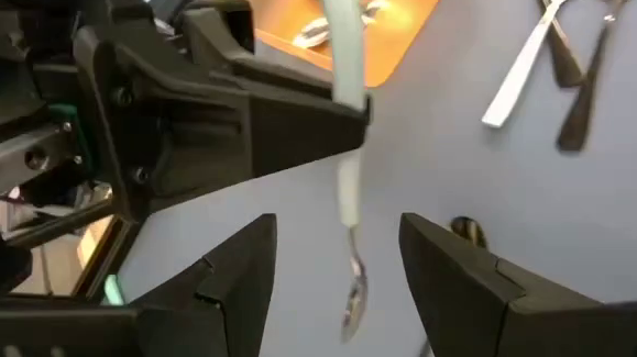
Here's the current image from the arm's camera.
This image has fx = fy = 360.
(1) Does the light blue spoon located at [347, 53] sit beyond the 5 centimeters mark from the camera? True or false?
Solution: true
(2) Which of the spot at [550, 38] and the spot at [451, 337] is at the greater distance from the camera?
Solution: The more distant is the spot at [550, 38].
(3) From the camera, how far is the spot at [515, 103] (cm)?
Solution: That's 27.8 centimeters.
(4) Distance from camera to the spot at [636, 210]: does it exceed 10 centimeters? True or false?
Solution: true
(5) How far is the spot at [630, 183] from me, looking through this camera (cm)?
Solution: Around 22.1 centimeters.
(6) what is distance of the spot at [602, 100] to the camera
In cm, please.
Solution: That's 24.4 centimeters.
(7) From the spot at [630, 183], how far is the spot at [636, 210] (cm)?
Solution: Around 1.7 centimeters, point to point.
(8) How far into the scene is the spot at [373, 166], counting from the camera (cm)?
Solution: The spot at [373, 166] sits about 34.2 centimeters away.
